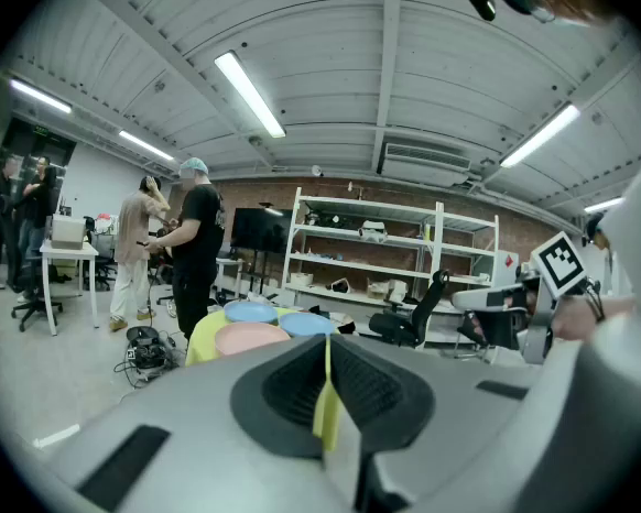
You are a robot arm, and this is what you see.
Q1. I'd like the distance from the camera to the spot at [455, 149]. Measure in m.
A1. 1.71 m

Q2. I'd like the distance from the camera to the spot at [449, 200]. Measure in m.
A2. 2.39 m

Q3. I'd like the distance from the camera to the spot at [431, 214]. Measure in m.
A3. 1.88 m

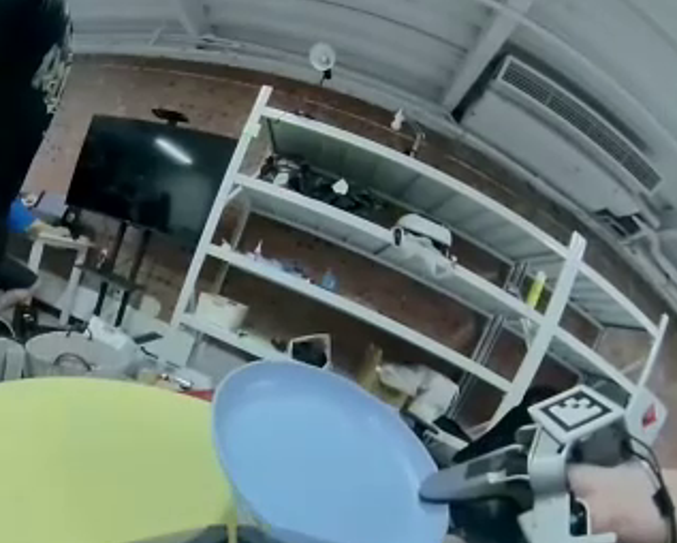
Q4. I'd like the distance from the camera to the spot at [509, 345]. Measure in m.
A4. 2.43 m

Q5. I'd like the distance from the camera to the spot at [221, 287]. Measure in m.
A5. 2.25 m

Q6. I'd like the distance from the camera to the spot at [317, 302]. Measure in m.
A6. 2.33 m

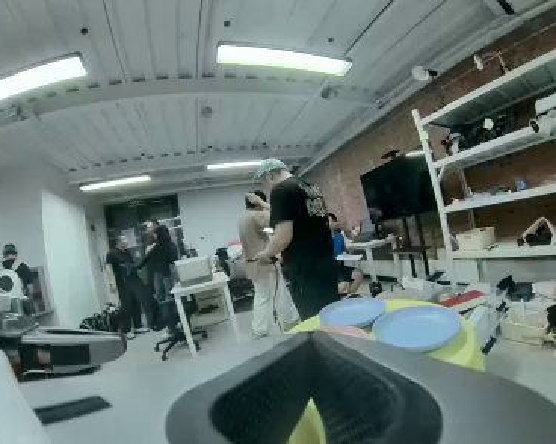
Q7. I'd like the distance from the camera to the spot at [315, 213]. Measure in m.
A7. 1.29 m

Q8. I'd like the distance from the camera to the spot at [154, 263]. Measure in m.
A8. 2.86 m

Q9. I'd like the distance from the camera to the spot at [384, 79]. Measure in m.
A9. 2.51 m

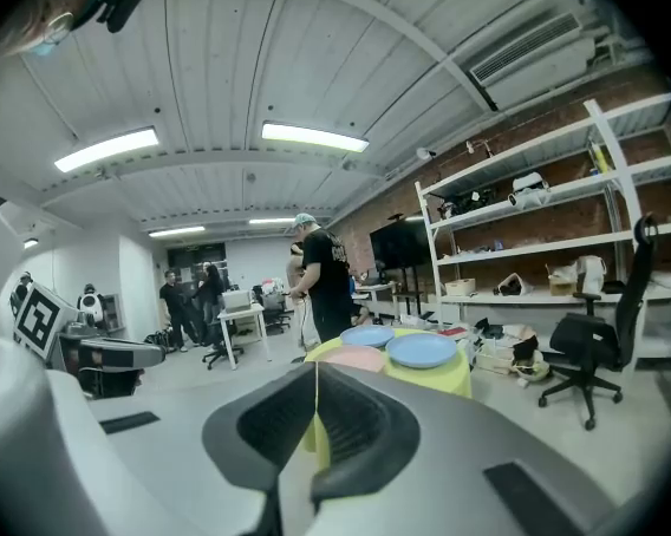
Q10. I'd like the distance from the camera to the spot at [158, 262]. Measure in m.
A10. 3.42 m

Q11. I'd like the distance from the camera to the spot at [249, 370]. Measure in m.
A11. 1.91 m

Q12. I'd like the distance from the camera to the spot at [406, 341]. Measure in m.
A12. 0.66 m

